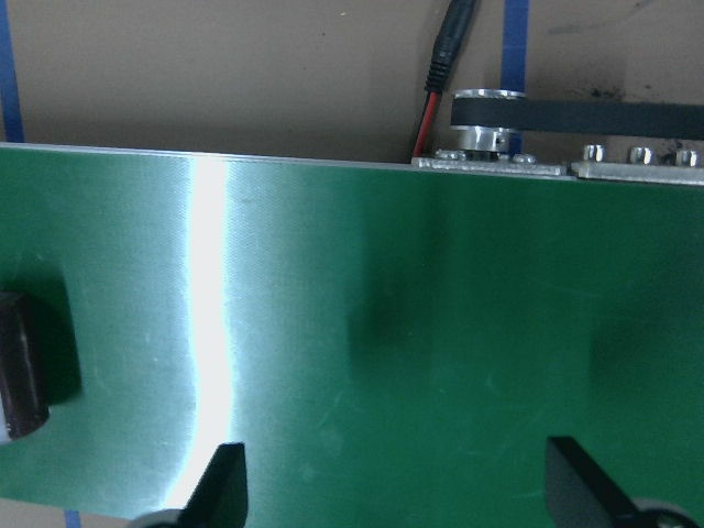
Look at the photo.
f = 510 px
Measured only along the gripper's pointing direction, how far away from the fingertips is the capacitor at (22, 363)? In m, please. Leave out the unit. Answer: 0.030
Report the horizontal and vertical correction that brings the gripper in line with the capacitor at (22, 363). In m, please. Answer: left: 0.135, up: 0.019
